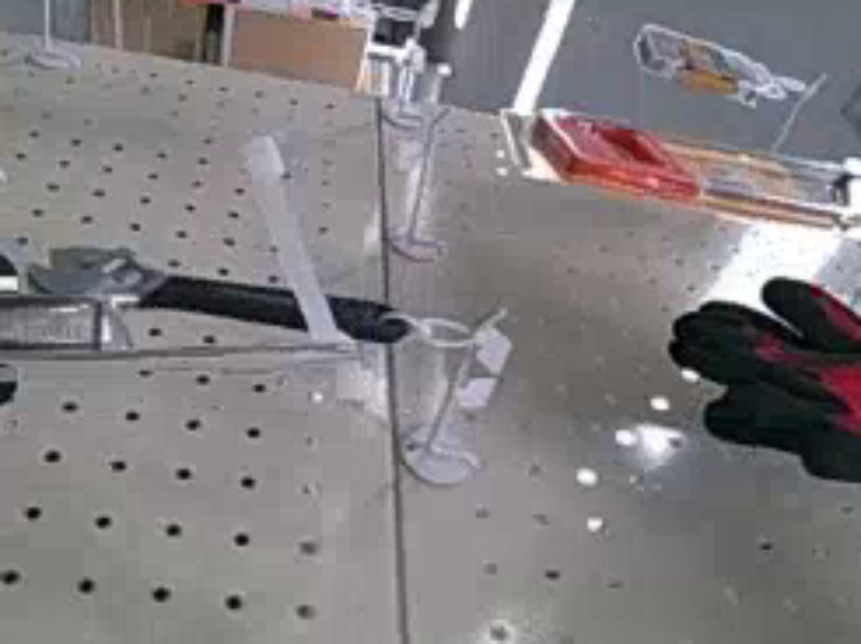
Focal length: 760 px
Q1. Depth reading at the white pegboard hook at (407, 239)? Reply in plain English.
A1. Somewhere near 49.7cm.

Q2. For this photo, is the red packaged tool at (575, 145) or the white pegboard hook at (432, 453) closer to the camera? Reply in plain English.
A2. The white pegboard hook is in front.

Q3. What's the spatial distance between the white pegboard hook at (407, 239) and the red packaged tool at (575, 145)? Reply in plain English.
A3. My estimate is 11.8cm.

